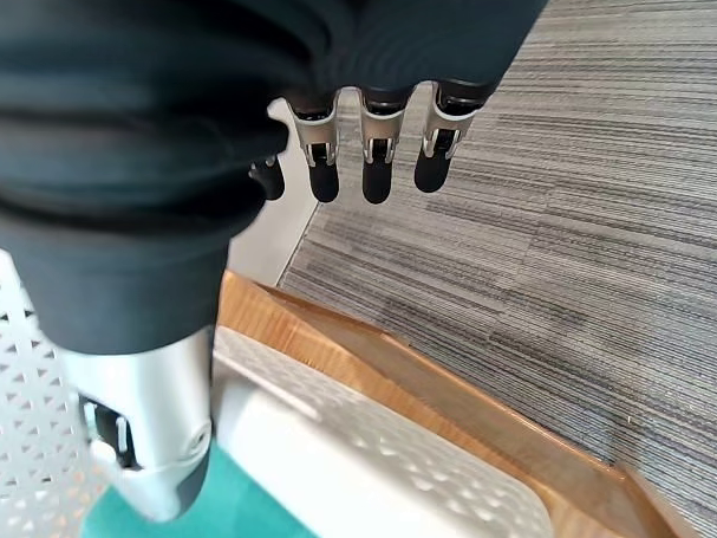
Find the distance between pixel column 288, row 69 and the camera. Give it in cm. Around 6.3 centimeters.
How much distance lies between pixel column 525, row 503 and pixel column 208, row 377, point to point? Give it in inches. roughly 3.6 inches
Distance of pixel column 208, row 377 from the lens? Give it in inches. 3.1 inches from the camera.
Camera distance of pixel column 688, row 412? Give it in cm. Depth: 43.7 centimeters.
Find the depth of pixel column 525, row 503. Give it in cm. Looks like 10.1 centimeters.
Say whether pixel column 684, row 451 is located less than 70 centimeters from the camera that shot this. yes
